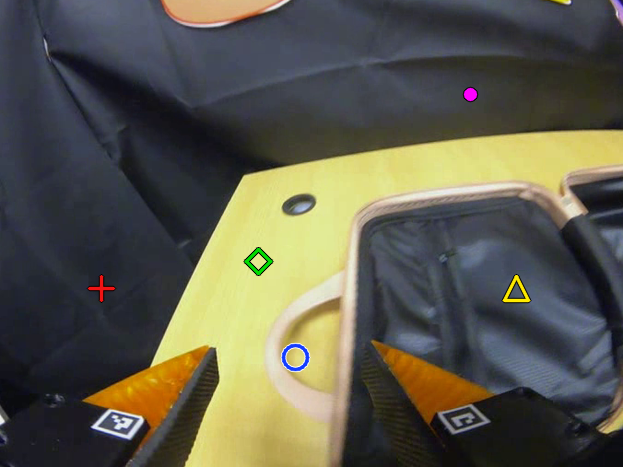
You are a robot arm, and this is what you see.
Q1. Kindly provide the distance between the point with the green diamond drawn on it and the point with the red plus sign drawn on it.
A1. Estimated: 12.7 inches.

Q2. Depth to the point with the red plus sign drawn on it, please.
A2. Depth: 16.3 inches.

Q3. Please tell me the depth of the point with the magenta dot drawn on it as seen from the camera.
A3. Maybe 14.2 inches.

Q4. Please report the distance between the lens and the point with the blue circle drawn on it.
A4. Around 9.1 inches.

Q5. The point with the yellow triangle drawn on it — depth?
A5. I'd estimate 7.6 inches.

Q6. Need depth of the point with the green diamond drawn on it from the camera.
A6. I'd say 13.7 inches.

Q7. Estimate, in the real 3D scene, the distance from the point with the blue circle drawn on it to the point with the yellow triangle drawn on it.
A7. That's roughly 7.8 inches.

